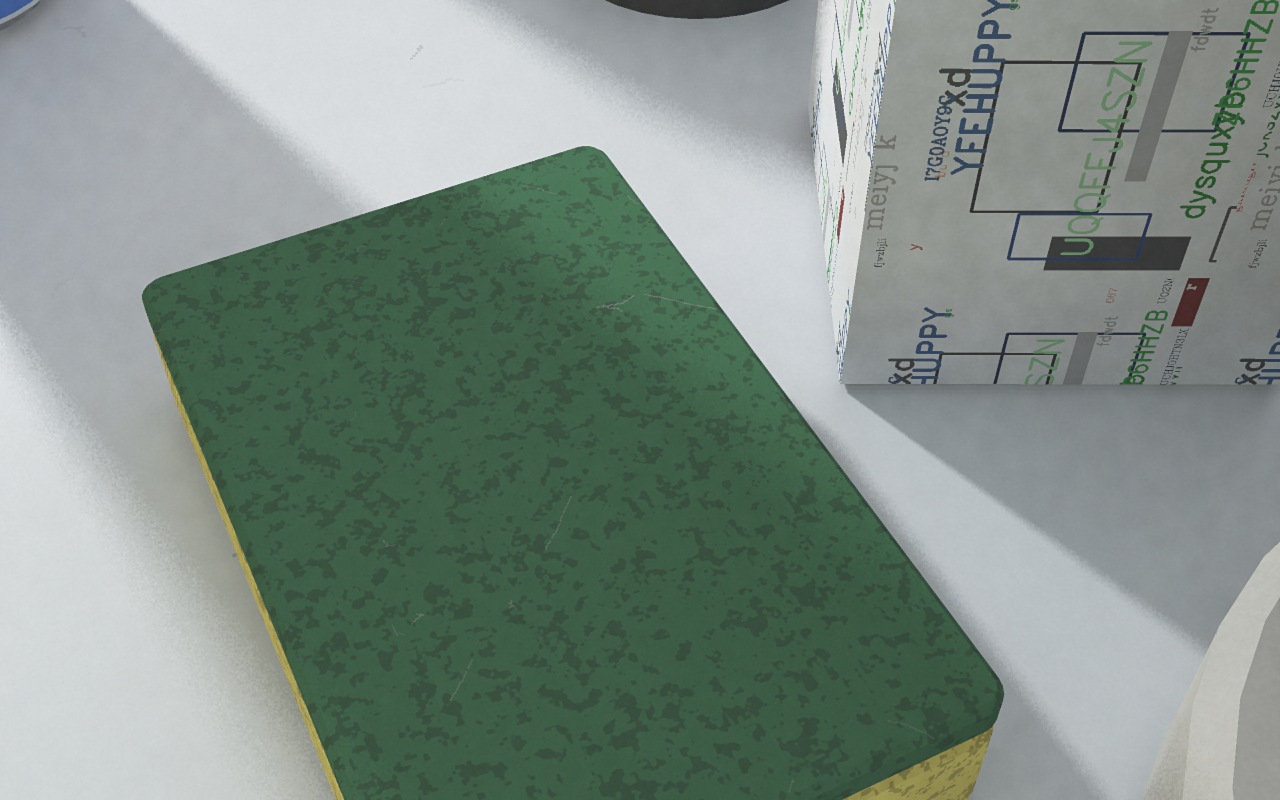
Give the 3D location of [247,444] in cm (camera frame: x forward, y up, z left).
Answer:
(20.7, -0.6, 5.1)

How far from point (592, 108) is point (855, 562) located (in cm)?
12.9

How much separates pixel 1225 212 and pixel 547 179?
0.099 metres

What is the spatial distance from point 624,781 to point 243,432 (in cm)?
7.2

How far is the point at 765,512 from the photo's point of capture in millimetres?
200

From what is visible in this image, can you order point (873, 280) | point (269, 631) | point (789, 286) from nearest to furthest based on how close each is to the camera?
point (269, 631), point (873, 280), point (789, 286)

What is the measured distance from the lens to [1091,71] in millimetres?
202

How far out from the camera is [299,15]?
0.313m

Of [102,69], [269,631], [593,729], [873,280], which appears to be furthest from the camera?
[102,69]

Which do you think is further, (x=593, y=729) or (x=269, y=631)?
(x=269, y=631)

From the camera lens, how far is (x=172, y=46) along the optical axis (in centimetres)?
30.6

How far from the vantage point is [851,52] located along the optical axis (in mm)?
234

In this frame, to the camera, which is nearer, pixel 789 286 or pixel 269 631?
pixel 269 631

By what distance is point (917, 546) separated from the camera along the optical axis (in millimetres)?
227

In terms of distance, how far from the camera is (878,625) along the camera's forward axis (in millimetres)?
189

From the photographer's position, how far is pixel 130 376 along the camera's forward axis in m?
0.248

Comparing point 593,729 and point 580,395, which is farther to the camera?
point 580,395

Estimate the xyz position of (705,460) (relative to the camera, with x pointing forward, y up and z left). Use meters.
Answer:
(0.206, -0.008, -0.009)

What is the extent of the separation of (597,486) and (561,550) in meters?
0.011

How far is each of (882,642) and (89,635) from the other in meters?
0.108

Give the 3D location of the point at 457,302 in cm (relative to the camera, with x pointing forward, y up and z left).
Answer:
(22.5, 1.4, 2.6)

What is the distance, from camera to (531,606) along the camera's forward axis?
0.190 m

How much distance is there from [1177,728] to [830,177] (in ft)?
0.363
